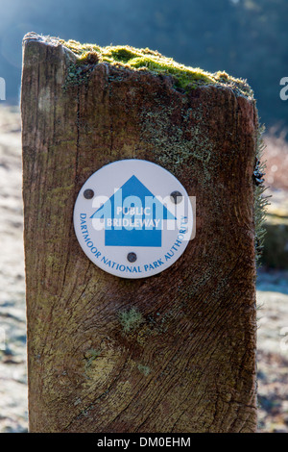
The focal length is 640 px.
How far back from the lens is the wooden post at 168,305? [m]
0.413 meters
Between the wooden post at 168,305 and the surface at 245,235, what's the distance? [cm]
6.8 centimeters
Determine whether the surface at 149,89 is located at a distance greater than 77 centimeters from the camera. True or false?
false
